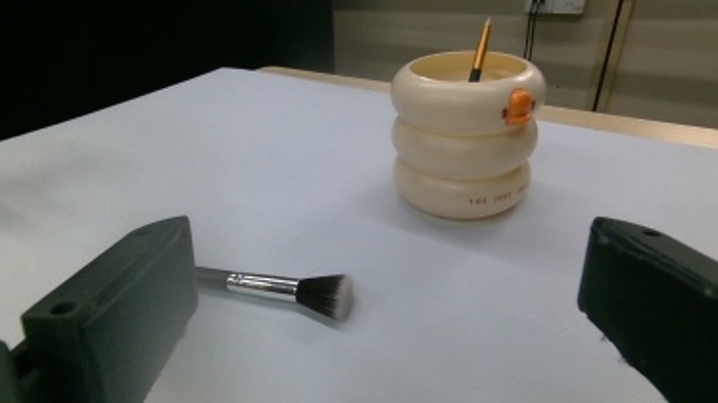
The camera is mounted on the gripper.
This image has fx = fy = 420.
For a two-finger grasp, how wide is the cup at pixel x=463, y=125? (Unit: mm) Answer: 96 millimeters
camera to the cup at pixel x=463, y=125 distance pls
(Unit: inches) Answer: 10.1 inches
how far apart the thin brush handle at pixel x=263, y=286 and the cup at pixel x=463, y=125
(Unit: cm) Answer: 15.5 centimeters
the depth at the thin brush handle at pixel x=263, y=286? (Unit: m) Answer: 0.245 meters
